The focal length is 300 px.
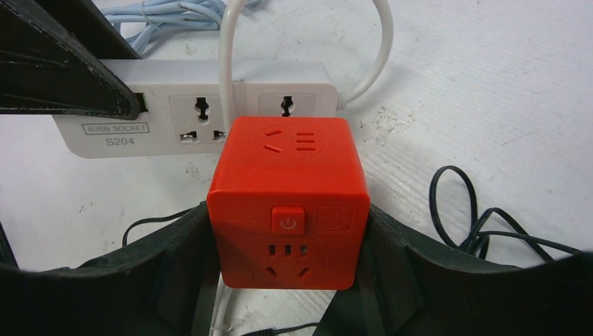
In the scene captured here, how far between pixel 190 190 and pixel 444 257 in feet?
0.774

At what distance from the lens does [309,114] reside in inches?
7.09

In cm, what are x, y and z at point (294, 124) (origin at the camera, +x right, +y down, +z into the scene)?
(0.0, -2.0, 14.3)

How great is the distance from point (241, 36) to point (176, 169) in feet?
0.469

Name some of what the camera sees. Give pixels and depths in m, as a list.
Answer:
- cube (288,175): 0.112 m

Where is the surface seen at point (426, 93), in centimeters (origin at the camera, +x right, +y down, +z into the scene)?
(9.1, -5.1, 20.9)

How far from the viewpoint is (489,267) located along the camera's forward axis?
65mm

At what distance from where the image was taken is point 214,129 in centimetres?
18.0

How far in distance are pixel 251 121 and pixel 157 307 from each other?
9.2 cm

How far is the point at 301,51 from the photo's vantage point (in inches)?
10.27

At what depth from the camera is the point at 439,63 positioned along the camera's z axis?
211 mm

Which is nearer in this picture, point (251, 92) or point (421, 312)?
point (421, 312)

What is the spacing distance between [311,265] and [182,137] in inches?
4.36

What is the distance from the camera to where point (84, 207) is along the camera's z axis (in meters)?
0.326

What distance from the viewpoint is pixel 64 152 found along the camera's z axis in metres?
0.367

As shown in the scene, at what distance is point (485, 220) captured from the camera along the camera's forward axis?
17.5 cm

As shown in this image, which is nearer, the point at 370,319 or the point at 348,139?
the point at 370,319

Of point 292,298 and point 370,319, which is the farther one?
point 292,298
